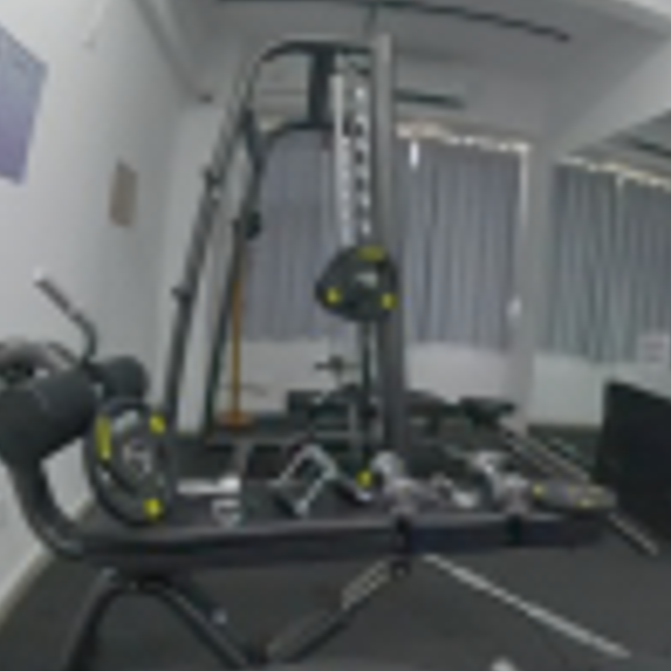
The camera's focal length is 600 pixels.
1. Quick one: depth of the spot at pixel (585, 133)? No need to be exact.
~4.0 m
2. Quick one: depth of the black padded weight bench at (284, 585)? No need to be exact.
~2.1 m
3. Quick one: depth of the spot at pixel (373, 290)? No need to be exact.
~2.4 m
